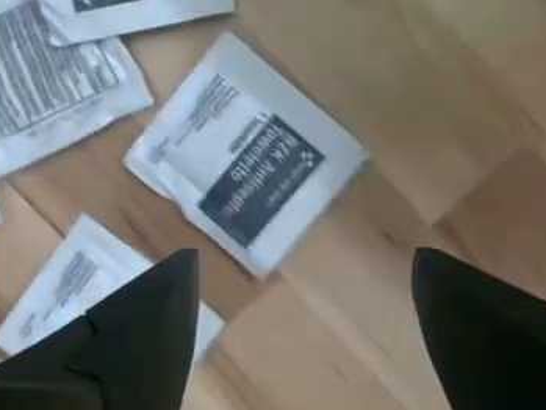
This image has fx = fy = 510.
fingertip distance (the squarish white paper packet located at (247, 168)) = 5.3 centimeters.
